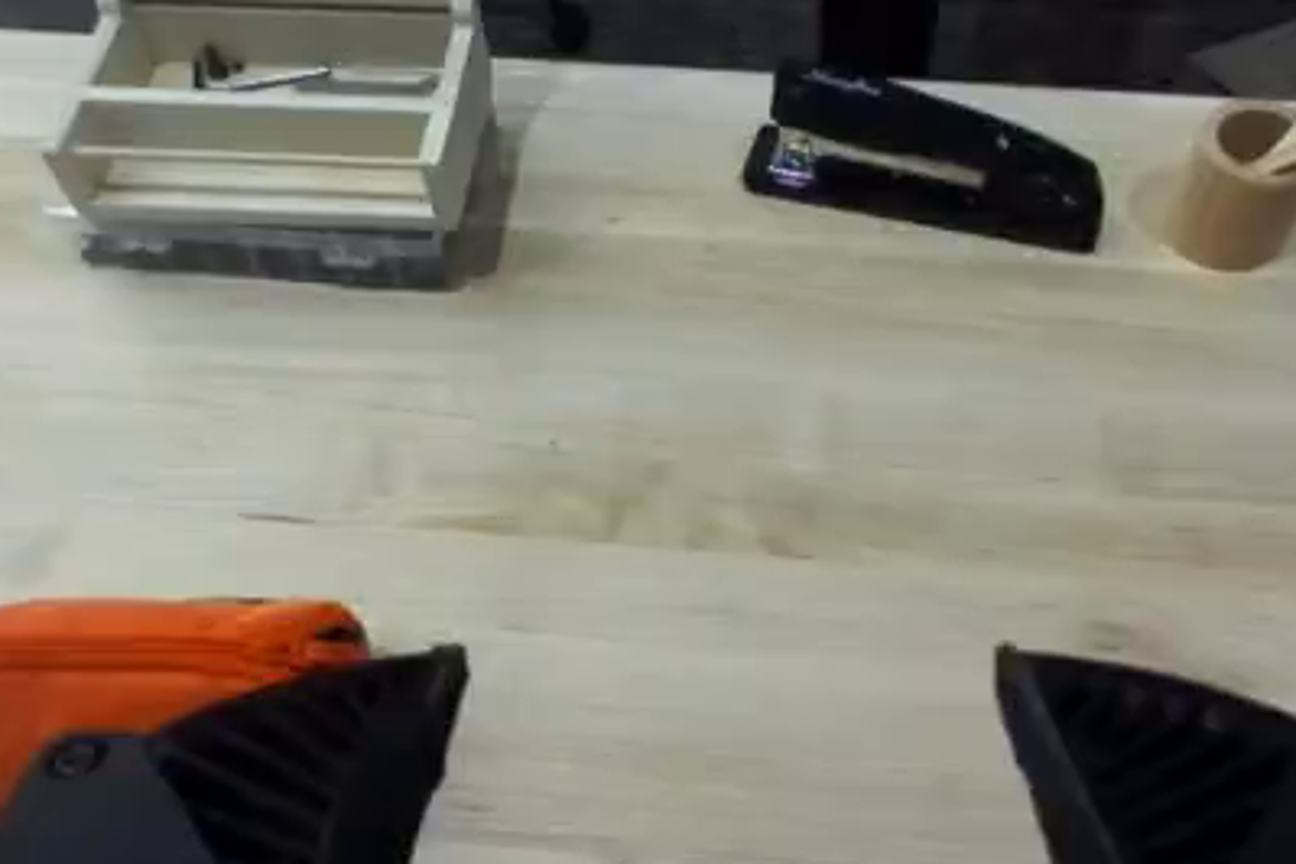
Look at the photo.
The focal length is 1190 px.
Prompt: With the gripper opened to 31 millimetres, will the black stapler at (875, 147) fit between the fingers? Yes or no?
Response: No.

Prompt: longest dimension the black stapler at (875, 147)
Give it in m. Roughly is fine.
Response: 0.18 metres.

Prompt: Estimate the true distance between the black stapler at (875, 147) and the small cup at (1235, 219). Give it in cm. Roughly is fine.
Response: 18 centimetres.

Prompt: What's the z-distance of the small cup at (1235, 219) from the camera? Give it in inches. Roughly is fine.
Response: 22 inches.

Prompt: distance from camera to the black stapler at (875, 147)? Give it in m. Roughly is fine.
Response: 0.59 metres.

